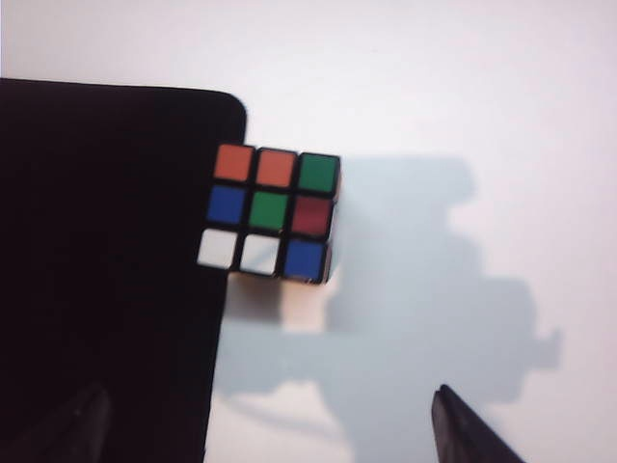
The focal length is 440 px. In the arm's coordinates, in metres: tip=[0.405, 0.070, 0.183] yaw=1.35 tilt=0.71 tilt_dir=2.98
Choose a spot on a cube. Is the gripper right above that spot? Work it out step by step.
Cube: pixel (273, 198)
Going straight down, the gripper lands at: (312, 341)
Gap right in the picture ~ -0.015 m
Gap up in the picture ~ 0.066 m
Picture right, in the arm's axes = (cos(yaw), sin(yaw)) = (cos(1.35), sin(1.35)) = (0.219, 0.976)
Picture up, in the arm's axes = (-sin(yaw), cos(yaw)) = (-0.976, 0.219)
Move = gap right * picture right + gap up * picture up = -0.015 * (0.219, 0.976) + 0.066 * (-0.976, 0.219) = (-0.068, 0.000) m
New position = tip + move = (0.405, 0.070) + (-0.068, 0.000) = (0.337, 0.070) m
Length of the move = sqrt((-0.068)**2 + 0.000**2) = 0.068 m
Lined up (within 0.02 m)? 0.068 >= 0.02, so no
